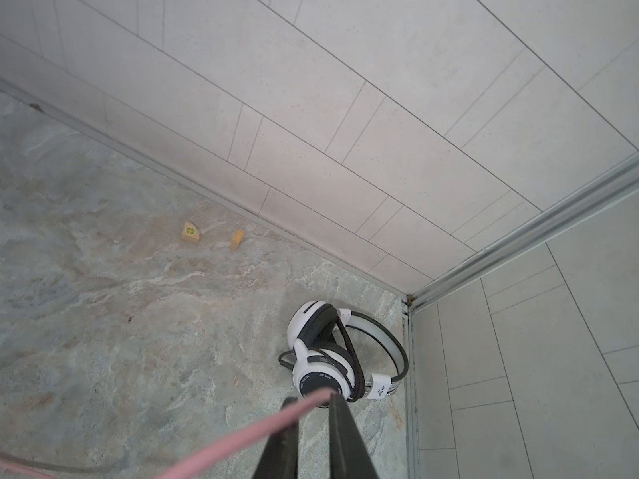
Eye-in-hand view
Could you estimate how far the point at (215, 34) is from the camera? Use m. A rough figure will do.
approx. 0.41 meters
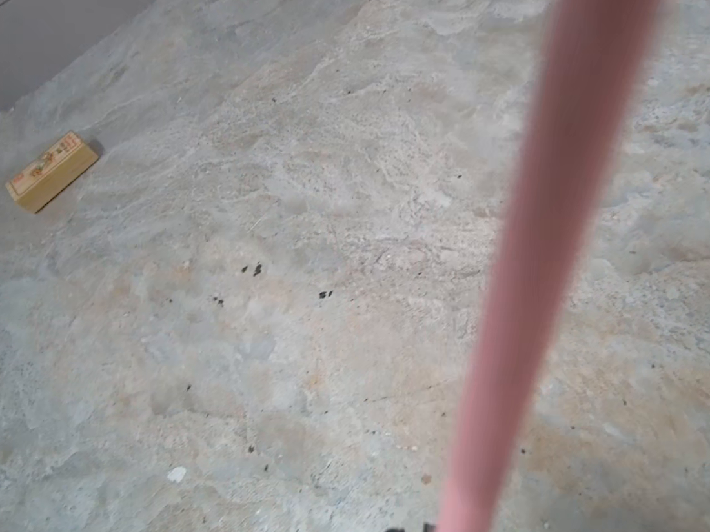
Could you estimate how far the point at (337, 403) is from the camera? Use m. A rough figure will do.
approx. 0.20 meters
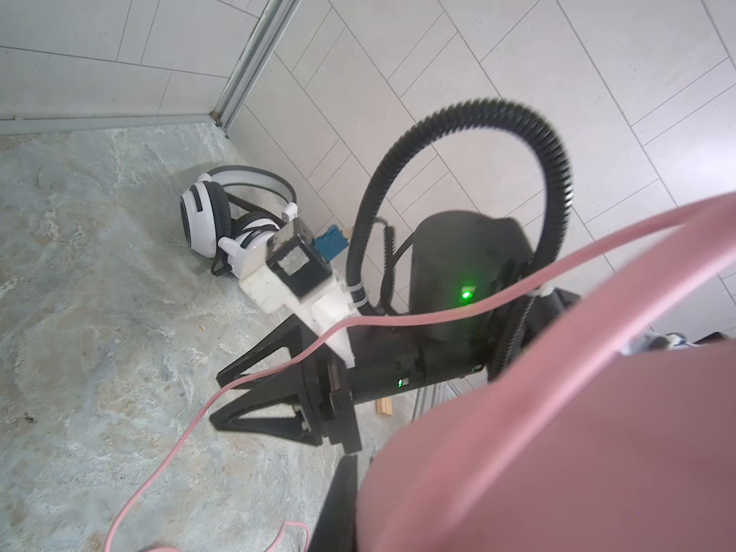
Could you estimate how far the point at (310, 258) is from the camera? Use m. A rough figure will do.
approx. 0.17 meters
